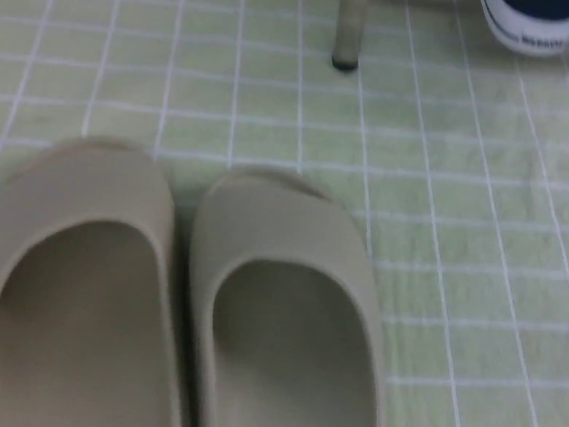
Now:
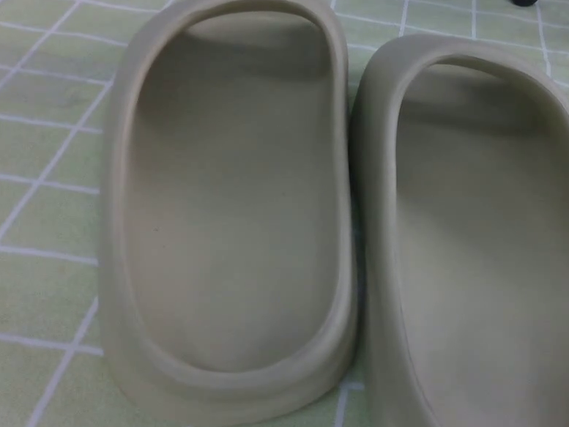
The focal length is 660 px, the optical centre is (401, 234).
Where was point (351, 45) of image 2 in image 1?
[184, 153]
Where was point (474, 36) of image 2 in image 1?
[300, 123]
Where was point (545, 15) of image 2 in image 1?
[366, 82]
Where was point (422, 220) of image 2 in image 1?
[245, 375]
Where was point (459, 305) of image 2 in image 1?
out of view
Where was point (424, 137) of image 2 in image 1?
[247, 282]
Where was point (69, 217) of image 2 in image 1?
out of view
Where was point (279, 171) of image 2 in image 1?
[123, 343]
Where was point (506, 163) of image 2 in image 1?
[314, 303]
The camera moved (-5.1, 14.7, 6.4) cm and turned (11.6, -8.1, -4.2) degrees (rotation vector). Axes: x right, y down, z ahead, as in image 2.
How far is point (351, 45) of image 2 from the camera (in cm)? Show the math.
In image 1: (184, 153)
Lens distortion: small
With the camera's turn undone = (184, 153) rotated by (-11.6, 8.1, 4.2) degrees = (286, 276)
Shift in y = 276 - 45 = 231 px
Pixels from centre = 276 - 234 = 42 px
Depth = (focal length * move down - pixels from centre * move ahead) / shift = (660 * 14.7 - 42 * 6.4) / 231 = (9702 - 268.8) / 231 = 9433.2 / 231 = 40.8 cm
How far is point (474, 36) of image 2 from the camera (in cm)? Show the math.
In image 1: (300, 123)
Lens distortion: small
With the camera's turn undone = (300, 123) rotated by (-11.6, 8.1, 4.2) degrees = (398, 255)
Shift in y = 255 - 36 = 219 px
Pixels from centre = 255 - 234 = 21 px
Depth = (focal length * move down - pixels from centre * move ahead) / shift = (660 * 14.7 - 21 * 6.4) / 219 = (9702 - 134.4) / 219 = 9567.6 / 219 = 43.7 cm
